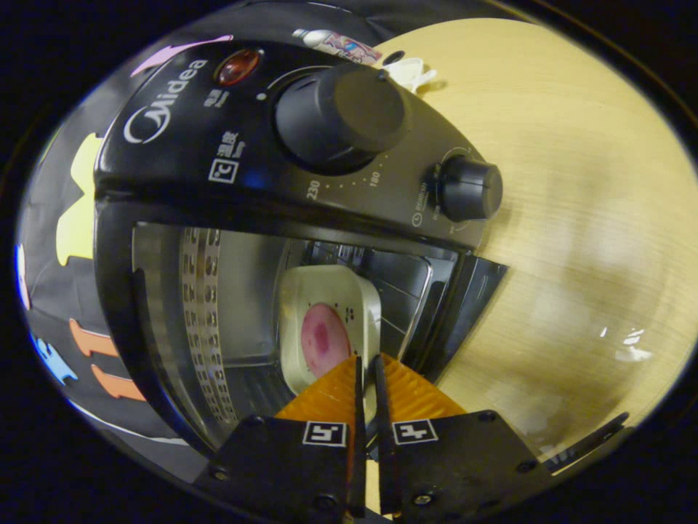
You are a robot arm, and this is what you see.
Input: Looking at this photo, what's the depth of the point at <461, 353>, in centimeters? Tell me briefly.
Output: Roughly 15.9cm.
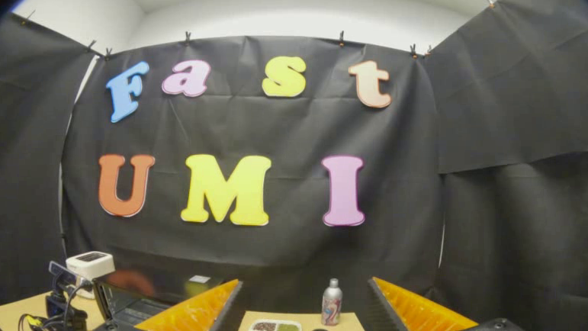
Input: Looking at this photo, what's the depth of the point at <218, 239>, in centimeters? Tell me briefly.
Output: Roughly 86.5cm.
